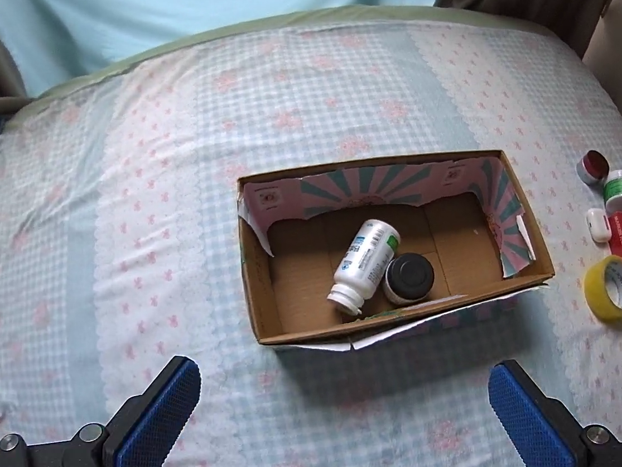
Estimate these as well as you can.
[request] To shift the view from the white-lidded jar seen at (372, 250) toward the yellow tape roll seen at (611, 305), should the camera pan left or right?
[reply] Right.
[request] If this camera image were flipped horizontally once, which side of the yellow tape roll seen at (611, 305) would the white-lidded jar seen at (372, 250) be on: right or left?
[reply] Right.
